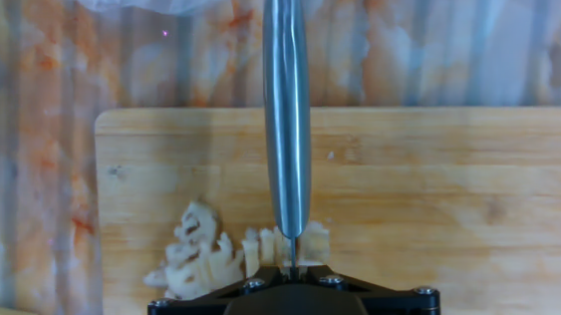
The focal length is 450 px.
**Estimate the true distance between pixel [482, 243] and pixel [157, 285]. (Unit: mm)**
223 mm

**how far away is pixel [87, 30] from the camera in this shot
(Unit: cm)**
31.9 cm

